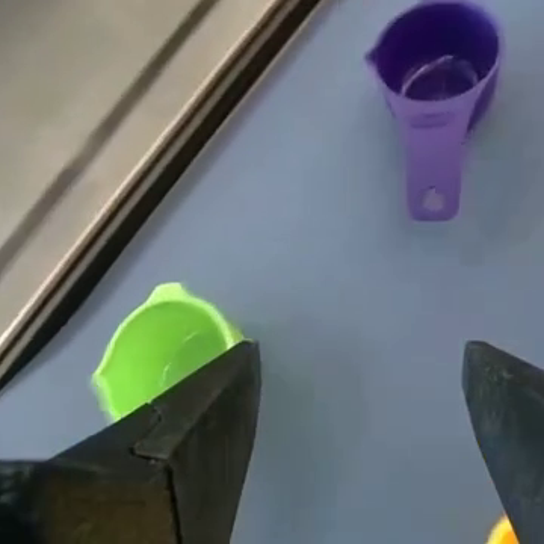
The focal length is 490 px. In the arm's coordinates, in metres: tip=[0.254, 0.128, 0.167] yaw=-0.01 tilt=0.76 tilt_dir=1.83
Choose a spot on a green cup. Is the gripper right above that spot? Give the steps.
Green cup: pixel (174, 334)
Going straight down, the gripper lands at: (418, 428)
Offset right in the picture: about -0.140 m
Offset up in the picture: about 0.055 m
Picture right, in the arm's axes = (cos(yaw), sin(yaw)) = (cos(-0.01), sin(-0.01)) = (1.000, -0.010)
Picture up, in the arm's axes = (-sin(yaw), cos(yaw)) = (0.010, 1.000)
Move = offset right * picture right + offset up * picture up = -0.140 * (1.000, -0.010) + 0.055 * (0.010, 1.000) = (-0.139, 0.056) m
Target = tip + move = (0.254, 0.128) + (-0.139, 0.056) = (0.115, 0.184) m
Distance to move = sqrt((-0.139)^2 + 0.056^2) = 0.150 m
Lined up (within 0.02 m)? 0.150 >= 0.02, so no
